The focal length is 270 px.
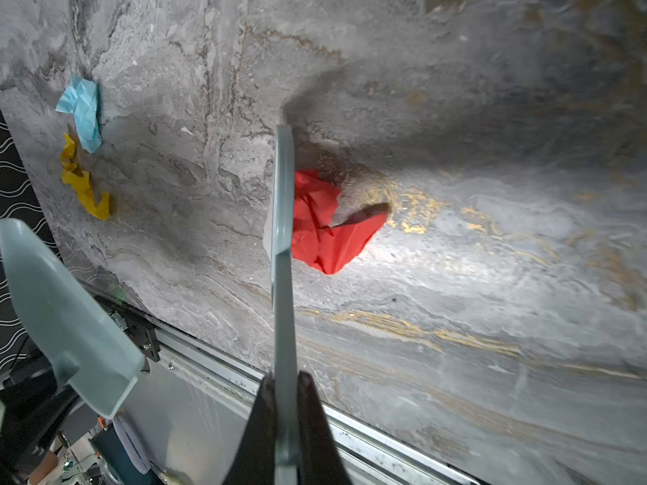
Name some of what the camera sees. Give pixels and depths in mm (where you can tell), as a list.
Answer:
- red scrap (323, 228): 188 mm
- brush (283, 189)
- paper scraps (83, 109): 257 mm

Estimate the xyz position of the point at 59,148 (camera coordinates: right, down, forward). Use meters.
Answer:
(-0.400, -0.134, 0.354)

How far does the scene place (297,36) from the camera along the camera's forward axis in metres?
0.159

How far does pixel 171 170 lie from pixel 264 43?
0.498ft

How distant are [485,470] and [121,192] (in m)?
0.433

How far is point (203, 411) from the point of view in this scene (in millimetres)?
402

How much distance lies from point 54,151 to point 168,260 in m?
0.280

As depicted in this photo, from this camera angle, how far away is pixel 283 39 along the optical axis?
163 millimetres

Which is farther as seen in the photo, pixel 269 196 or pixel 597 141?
pixel 269 196

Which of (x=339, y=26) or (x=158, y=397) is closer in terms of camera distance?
(x=339, y=26)

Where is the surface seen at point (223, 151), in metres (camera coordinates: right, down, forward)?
(-0.085, -0.071, 0.215)

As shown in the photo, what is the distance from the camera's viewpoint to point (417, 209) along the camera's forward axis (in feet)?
0.545

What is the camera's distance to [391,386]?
8.71 inches

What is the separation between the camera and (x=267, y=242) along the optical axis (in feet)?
0.742

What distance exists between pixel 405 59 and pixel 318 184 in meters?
0.078

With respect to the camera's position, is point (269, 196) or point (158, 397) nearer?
point (269, 196)

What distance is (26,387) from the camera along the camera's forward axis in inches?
7.72

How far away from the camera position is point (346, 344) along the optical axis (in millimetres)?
227
